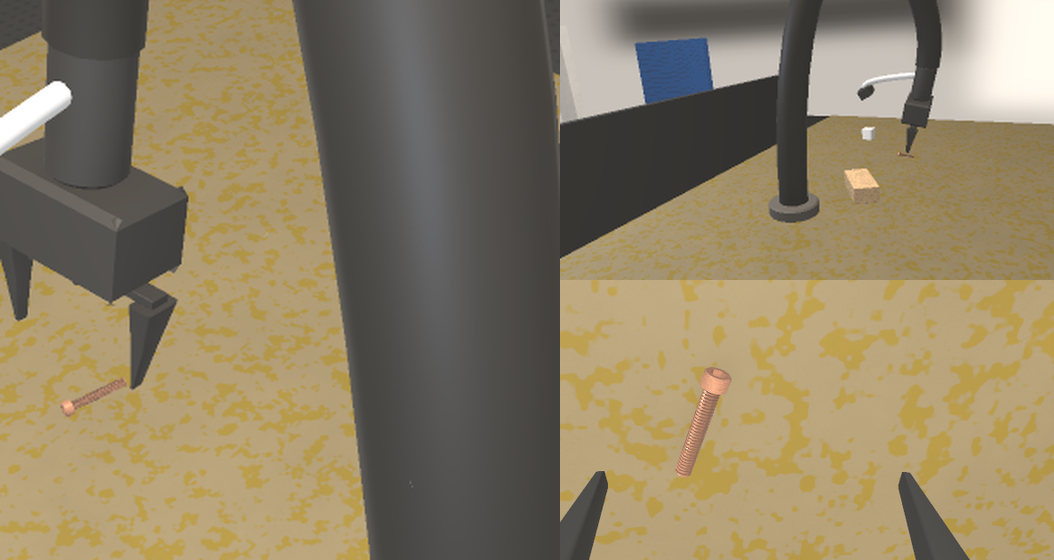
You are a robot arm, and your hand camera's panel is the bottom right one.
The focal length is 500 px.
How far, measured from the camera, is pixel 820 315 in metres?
0.159

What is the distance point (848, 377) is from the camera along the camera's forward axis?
0.173 m

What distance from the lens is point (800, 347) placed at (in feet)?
0.536

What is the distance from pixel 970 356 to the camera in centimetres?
17.8

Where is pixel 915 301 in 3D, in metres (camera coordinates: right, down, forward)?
(0.035, -0.038, 0.163)

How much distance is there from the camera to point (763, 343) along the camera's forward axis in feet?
0.525

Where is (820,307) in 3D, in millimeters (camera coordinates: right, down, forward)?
(4, -36, 157)

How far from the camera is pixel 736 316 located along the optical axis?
0.154 meters

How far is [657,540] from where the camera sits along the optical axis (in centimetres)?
19.4

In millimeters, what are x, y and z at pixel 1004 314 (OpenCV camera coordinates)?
(66, -35, 172)

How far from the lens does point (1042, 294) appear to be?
17.1cm

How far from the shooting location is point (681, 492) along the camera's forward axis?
184 mm

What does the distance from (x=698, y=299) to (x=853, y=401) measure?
0.065 metres

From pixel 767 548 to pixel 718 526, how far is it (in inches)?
0.95
